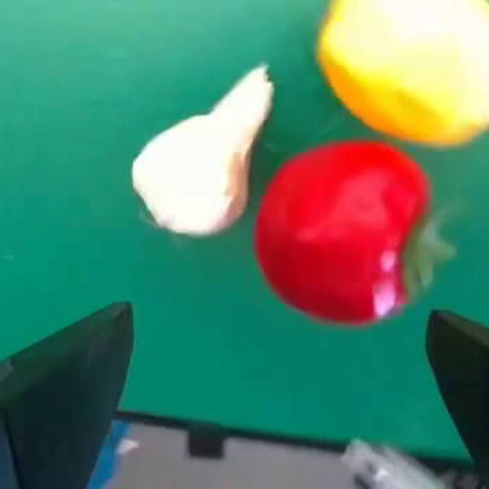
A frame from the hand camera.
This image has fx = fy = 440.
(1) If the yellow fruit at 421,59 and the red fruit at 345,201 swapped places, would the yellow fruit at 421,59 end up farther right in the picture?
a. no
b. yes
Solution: a
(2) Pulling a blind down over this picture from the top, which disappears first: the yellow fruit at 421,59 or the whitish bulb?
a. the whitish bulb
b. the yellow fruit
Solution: b
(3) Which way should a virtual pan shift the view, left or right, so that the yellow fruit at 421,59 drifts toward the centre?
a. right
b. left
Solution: a
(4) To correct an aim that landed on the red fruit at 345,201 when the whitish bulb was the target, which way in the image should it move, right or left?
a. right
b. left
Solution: b
